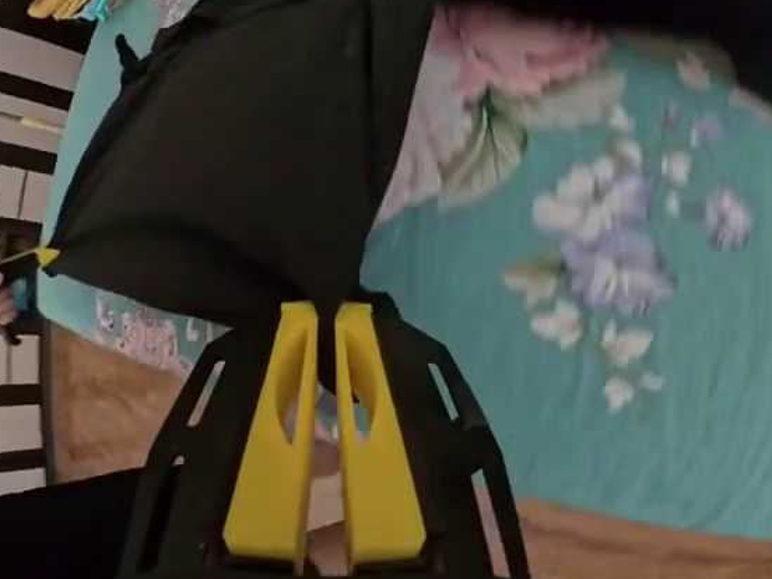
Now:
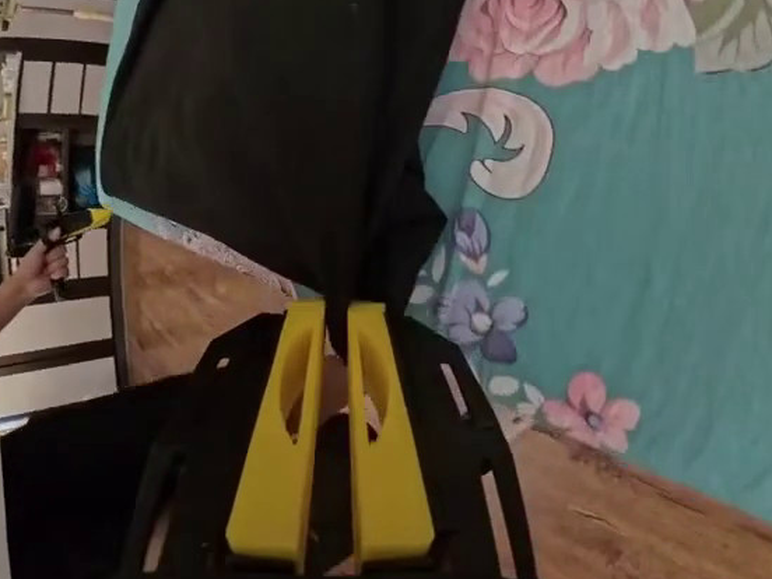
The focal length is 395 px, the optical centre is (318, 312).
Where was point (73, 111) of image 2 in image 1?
[12, 215]
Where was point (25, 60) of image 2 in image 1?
out of view
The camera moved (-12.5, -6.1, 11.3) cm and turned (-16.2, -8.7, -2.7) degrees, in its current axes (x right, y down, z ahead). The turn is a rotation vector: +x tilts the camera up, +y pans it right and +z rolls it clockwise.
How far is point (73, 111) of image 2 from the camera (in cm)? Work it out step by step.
Same point in image 1: (12, 215)
Lens distortion: too large to triangulate
Depth: about 247.9 cm
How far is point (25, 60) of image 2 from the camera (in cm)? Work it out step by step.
Same point in image 1: out of view, so can't triangulate
Depth: about 211.5 cm
